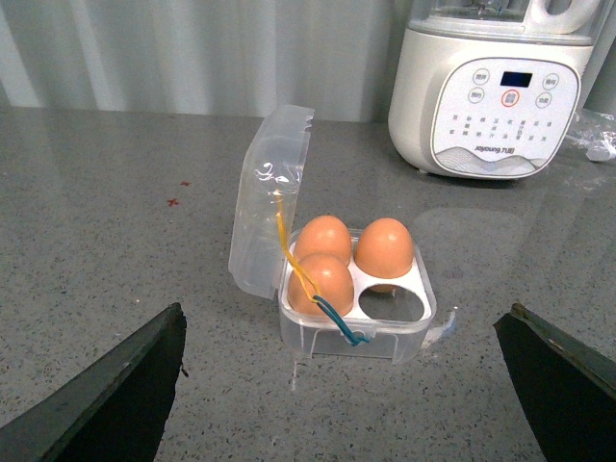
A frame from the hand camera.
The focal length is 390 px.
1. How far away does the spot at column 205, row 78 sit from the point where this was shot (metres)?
0.672
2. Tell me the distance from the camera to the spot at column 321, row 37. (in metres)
0.638
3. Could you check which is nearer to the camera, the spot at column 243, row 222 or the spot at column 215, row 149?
spot at column 243, row 222
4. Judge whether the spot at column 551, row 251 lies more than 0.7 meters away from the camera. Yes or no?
no
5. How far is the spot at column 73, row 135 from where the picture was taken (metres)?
0.580
